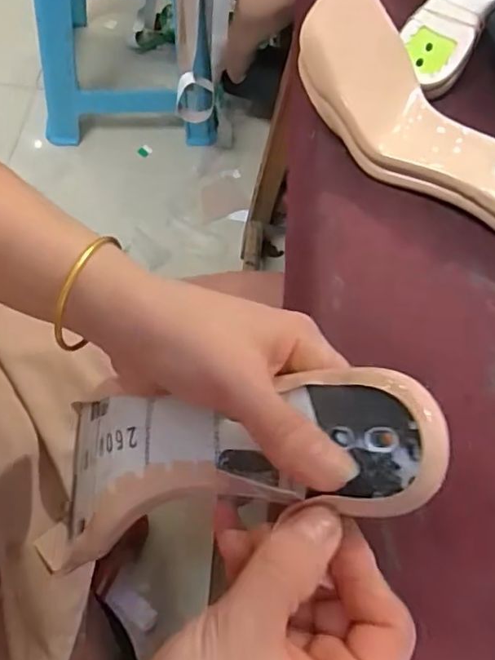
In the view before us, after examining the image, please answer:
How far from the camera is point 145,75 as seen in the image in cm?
132.0

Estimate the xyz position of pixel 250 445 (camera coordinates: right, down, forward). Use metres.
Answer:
(0.000, 0.047, 0.259)

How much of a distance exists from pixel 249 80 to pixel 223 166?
18.9 cm

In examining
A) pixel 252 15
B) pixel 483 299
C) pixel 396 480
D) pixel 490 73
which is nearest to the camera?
pixel 396 480

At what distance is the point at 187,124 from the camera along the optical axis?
123.6 centimetres

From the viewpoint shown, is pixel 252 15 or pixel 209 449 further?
pixel 252 15

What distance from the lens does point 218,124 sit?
1.23m

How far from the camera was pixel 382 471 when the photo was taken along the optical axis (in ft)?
0.74

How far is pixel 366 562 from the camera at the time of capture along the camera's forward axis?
0.767 ft

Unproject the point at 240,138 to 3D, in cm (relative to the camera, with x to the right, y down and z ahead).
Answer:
(-1.9, -45.4, 133.2)

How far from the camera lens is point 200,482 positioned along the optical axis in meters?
0.27

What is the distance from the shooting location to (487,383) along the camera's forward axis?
39.4 cm

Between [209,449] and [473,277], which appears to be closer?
[209,449]

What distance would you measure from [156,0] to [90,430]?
128.9 centimetres

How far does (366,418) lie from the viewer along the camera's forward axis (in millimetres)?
234

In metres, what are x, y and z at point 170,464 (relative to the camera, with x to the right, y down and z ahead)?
(-0.035, 0.058, 0.270)

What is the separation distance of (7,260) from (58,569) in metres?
0.26

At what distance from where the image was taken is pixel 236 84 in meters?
1.14

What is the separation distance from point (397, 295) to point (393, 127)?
0.394ft

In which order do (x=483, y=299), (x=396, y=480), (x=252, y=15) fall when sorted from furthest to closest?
(x=252, y=15) > (x=483, y=299) > (x=396, y=480)

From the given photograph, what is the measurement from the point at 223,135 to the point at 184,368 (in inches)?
43.08

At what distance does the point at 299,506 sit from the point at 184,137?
1.14m
